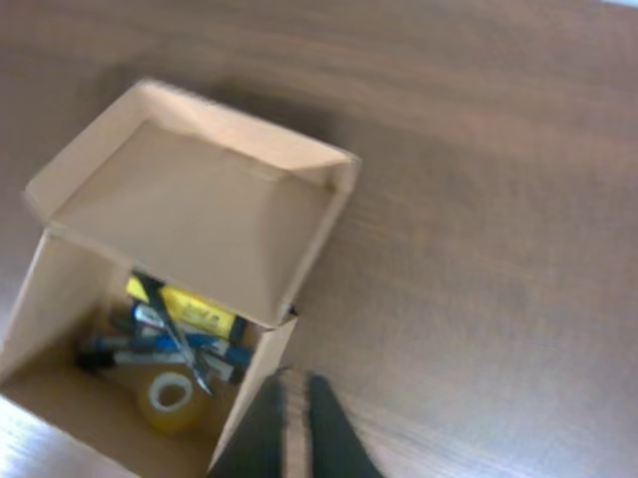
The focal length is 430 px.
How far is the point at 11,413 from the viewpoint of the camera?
1.360 ft

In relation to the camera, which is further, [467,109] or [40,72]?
[40,72]

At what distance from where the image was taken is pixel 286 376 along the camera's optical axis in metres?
0.382

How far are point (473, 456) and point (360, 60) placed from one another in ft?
1.162

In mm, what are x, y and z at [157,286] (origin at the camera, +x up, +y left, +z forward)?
(-42, 145, 381)

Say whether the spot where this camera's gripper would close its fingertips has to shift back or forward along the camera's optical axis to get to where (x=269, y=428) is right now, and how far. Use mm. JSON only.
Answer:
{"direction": "back", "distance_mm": 27}

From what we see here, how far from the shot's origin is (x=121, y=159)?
352 millimetres

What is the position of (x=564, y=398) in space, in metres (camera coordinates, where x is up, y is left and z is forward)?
(-0.128, -0.196, 0.352)

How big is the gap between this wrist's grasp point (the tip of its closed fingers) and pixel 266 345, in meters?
0.197

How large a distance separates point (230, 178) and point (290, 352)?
16.1cm

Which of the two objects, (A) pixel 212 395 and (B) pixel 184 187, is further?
(A) pixel 212 395

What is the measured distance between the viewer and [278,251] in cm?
31.7

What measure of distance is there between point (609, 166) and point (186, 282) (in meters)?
0.346

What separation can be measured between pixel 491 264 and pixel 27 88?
493 mm

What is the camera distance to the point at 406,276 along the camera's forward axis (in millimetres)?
375

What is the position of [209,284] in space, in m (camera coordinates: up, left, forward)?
(-0.032, 0.077, 0.298)

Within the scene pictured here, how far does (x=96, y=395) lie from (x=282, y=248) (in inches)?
8.61

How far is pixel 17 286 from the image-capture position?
42.3 centimetres

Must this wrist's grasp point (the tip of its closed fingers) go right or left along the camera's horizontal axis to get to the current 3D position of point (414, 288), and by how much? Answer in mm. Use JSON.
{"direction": "right", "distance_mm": 86}

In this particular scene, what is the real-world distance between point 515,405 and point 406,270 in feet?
0.456

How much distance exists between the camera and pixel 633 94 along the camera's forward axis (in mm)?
361

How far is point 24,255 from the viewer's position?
1.392 ft

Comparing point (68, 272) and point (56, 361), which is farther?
point (56, 361)

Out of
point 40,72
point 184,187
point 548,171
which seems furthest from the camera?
point 40,72

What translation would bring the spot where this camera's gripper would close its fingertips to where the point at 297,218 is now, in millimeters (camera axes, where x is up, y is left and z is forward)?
(50, 12, 240)

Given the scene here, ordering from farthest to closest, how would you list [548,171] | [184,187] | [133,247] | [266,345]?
[548,171], [184,187], [133,247], [266,345]

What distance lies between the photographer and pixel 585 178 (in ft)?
1.187
